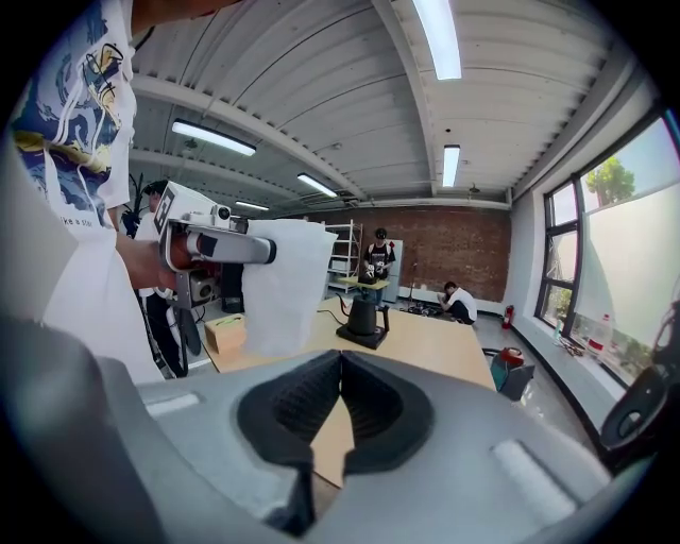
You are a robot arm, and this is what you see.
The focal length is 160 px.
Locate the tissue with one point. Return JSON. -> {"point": [284, 284]}
